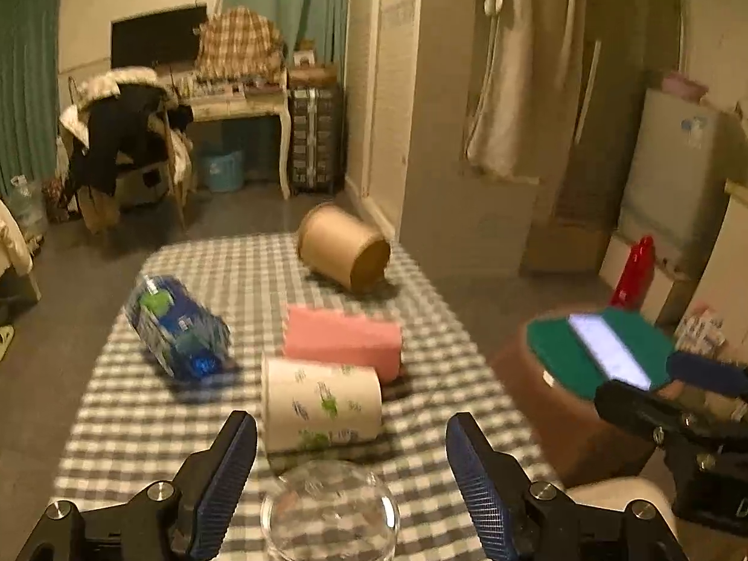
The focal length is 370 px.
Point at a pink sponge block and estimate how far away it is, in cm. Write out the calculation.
Position in the image: (344, 340)
Edge pixels: (285, 330), (401, 355)
Span in the image = √((401 − 285)² + (355 − 330)²) = 119 px
Actual span ≈ 9.8 cm
Depth = focal length × actual span / span in the image = 370 × 9.8 / 119 = 30.5 cm
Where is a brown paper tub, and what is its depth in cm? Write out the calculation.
Position in the image: (344, 255)
Edge pixels: (299, 223), (384, 274)
Span in the image = √((384 − 299)² + (274 − 223)²) = 99 px
Actual span ≈ 12.3 cm
Depth = focal length × actual span / span in the image = 370 × 12.3 / 99 = 46.0 cm
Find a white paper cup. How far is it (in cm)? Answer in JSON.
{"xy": [320, 403], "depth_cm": 24.1}
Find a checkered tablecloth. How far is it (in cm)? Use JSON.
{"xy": [425, 333], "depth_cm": 39.1}
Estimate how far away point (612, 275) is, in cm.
158.7
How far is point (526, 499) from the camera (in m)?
0.070
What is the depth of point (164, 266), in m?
0.499
